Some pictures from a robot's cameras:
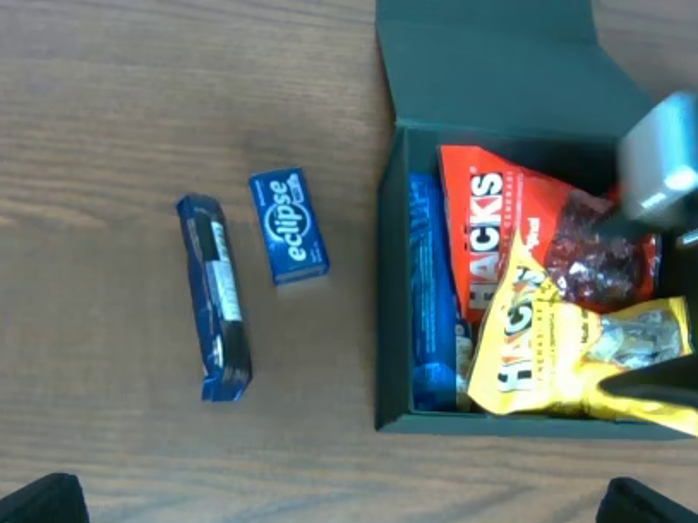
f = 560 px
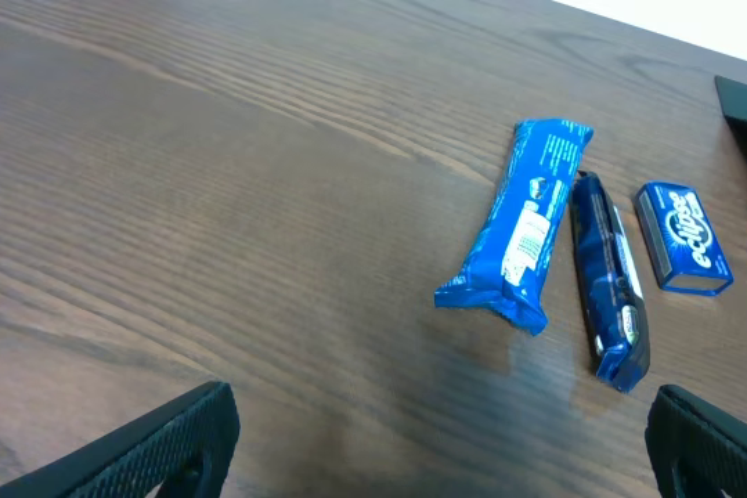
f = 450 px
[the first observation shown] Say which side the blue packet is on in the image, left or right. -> left
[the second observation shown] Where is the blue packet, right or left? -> right
